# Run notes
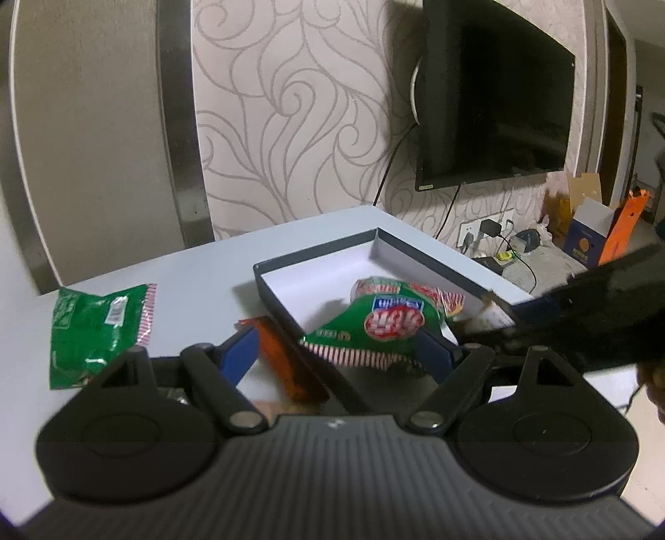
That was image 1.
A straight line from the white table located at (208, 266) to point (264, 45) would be 40.5 cm long.
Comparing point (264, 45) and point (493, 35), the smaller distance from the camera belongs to point (264, 45).
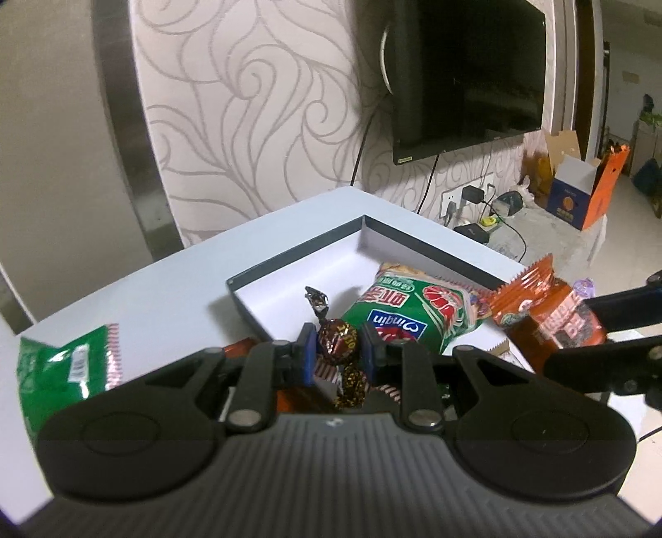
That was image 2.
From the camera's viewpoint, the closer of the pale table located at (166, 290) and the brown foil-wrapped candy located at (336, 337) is the brown foil-wrapped candy.
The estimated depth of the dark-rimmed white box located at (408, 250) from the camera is 31.0 cm.
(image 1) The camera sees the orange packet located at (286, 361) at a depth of 24.4 cm.
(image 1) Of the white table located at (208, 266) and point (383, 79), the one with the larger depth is point (383, 79).
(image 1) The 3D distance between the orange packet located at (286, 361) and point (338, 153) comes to 49.8 cm.
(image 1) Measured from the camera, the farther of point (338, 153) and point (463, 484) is point (338, 153).
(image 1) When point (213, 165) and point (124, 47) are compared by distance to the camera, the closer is point (124, 47).
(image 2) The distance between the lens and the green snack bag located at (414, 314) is 16.5 cm.
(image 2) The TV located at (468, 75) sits 62.5 cm from the camera.
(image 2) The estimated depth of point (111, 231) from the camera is 37.8 cm.
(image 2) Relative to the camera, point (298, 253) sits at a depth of 30.2 cm.
